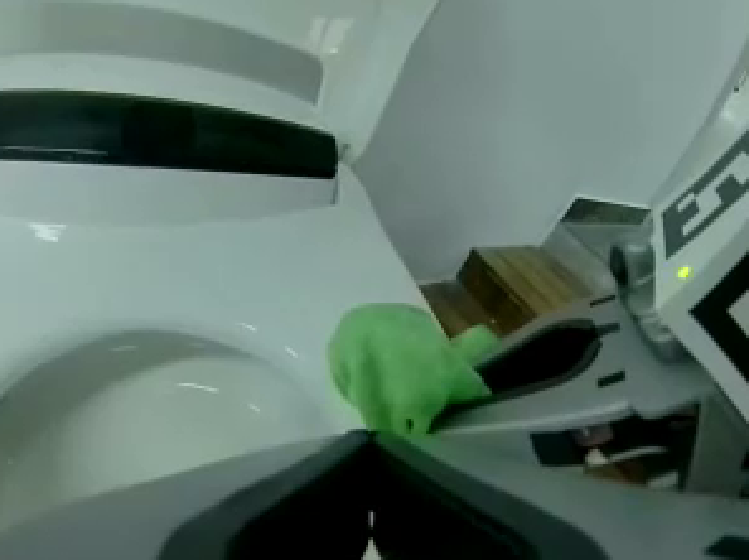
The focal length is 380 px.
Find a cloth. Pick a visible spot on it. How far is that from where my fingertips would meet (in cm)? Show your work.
Where the fingertips would meet: at (386, 418), depth ≈ 11.0 cm
Cloth: at (394, 364), depth ≈ 16.4 cm
Forward = object depth − fingertip depth = 16.4 − 11.0 = 5.4 cm
Right of the fingertips ≈ 0.7 cm
Down from the fingertips ≈ 0.0 cm
Distance = √(forward² + right² + down²) = √(5.4² + 0.7² + 0.0²) = 5.4 cm
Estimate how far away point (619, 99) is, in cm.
84.9
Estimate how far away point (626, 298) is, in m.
0.14
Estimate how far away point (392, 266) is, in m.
0.29
